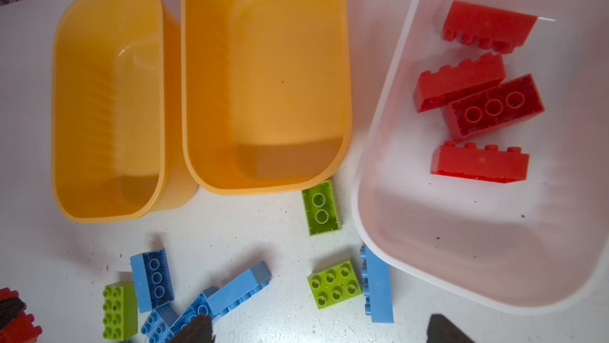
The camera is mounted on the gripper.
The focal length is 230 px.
<question>Shifting the red lego @ x=500, y=27 which way, right or left in the camera view, would widen the horizontal gap between it and the green brick @ x=333, y=284?</question>
<answer>Right.</answer>
<question>Which of the green brick @ x=333, y=284 or the red lego @ x=500, y=27 would come nearer the other if slid leftward in the camera's view?</question>
<answer>The red lego.</answer>
<question>To set a cup down as far from the white container @ x=507, y=243 as possible, which side of the image should it go on, right or left?</question>
<answer>Left.</answer>
